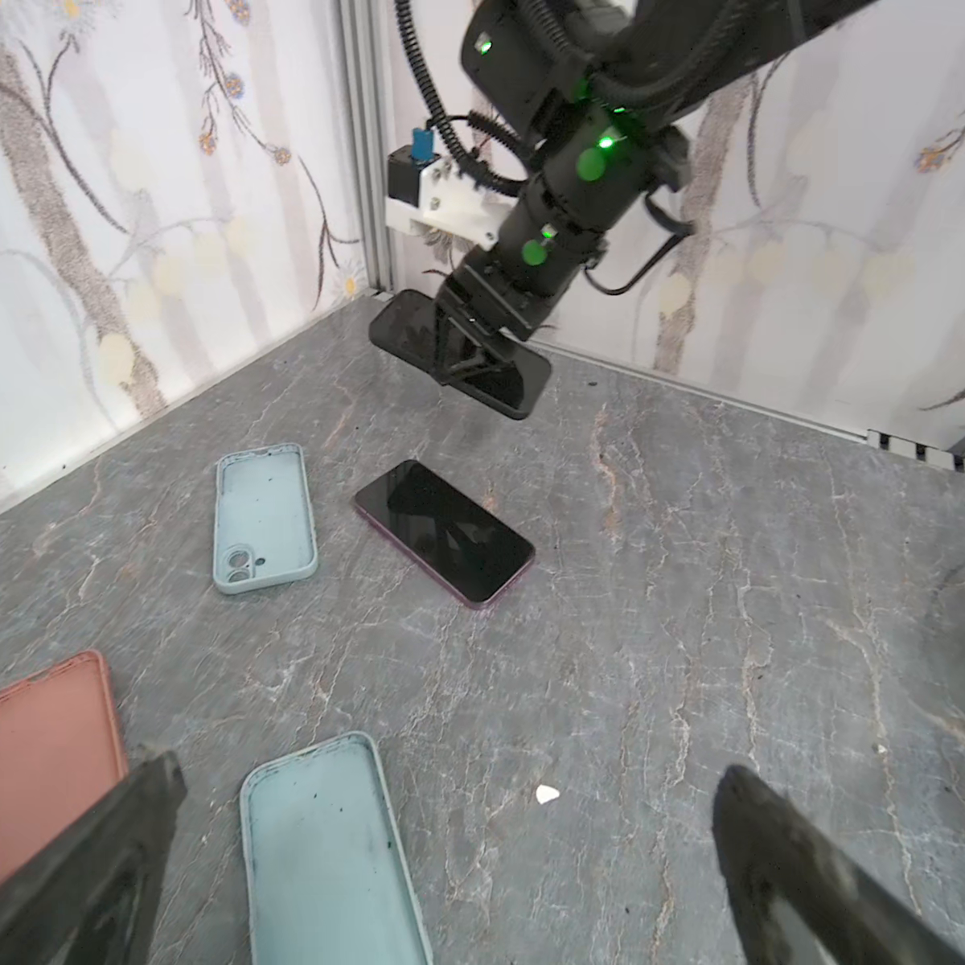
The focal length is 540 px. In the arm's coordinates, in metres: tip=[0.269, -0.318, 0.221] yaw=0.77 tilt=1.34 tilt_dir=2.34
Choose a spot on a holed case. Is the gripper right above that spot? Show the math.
Holed case: at (264, 517)
Where the gripper would land: below the image
Offset right in the image: about -0.148 m
Offset up in the image: about 0.283 m
Image right, in the arm's axes = (cos(yaw), sin(yaw)) = (cos(0.77), sin(0.77)) = (0.718, 0.696)
Image up, in the arm's axes = (-sin(yaw), cos(yaw)) = (-0.696, 0.718)
Move = offset right * image right + offset up * image up = -0.148 * (0.718, 0.696) + 0.283 * (-0.696, 0.718) = (-0.303, 0.100) m
Goal = tip + move = (0.269, -0.318) + (-0.303, 0.100) = (-0.034, -0.218) m
Length of the move = sqrt((-0.303)^2 + 0.100^2) = 0.319 m
Lined up (within 0.02 m)? 0.319 >= 0.02, so no
